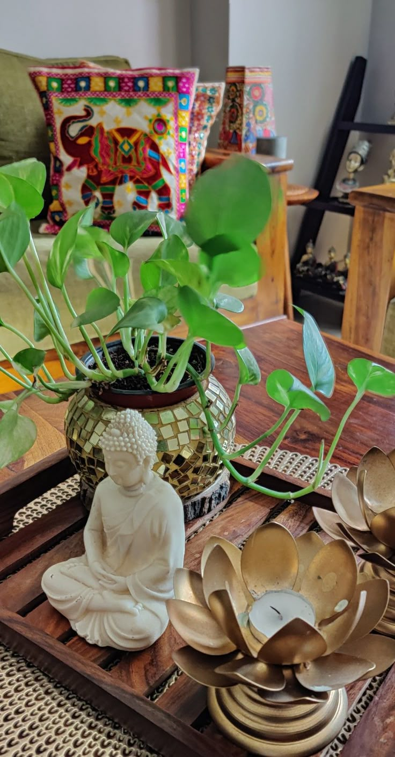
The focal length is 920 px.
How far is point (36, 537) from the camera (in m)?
0.69
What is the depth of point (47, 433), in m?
0.84
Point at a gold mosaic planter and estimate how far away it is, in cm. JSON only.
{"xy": [172, 436], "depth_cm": 65.0}
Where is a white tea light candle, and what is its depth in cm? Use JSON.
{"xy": [278, 612], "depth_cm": 57.5}
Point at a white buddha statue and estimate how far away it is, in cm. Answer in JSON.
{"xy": [123, 546], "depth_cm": 61.3}
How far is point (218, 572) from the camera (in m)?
0.59
